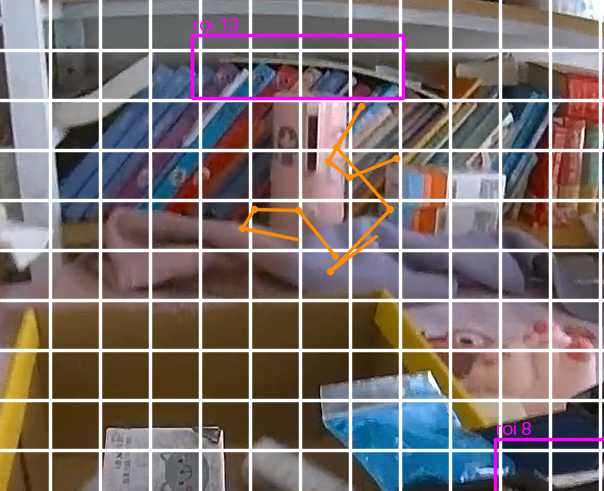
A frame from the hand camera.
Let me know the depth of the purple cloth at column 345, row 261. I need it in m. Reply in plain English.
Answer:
0.668 m, roughly.
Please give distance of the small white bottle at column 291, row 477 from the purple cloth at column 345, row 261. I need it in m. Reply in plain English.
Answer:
roughly 0.309 m
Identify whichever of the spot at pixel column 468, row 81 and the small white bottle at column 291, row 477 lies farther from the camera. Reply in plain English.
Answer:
That would be the spot at pixel column 468, row 81.
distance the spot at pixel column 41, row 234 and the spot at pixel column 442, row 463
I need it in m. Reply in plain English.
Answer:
My estimate is 0.513 m.
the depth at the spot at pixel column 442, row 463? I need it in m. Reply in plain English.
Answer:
It's roughly 0.177 m from the lens.
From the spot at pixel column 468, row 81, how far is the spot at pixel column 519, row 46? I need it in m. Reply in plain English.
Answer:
Just about 0.213 m.
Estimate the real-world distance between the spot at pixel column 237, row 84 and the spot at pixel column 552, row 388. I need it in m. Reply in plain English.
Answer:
Straight line: 0.490 m.
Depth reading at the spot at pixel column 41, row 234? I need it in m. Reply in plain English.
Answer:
Roughly 0.598 m.
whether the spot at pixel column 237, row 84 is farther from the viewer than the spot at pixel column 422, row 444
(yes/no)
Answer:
yes
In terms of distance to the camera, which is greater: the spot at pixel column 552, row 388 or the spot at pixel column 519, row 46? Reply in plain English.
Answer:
The spot at pixel column 519, row 46 is further away.
